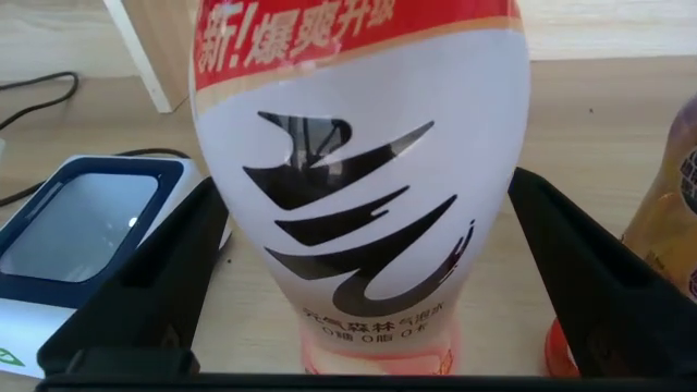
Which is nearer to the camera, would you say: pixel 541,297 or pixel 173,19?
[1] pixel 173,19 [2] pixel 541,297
2
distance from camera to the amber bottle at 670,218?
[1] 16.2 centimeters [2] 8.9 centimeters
2
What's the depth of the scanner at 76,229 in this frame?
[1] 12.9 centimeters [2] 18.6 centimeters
2
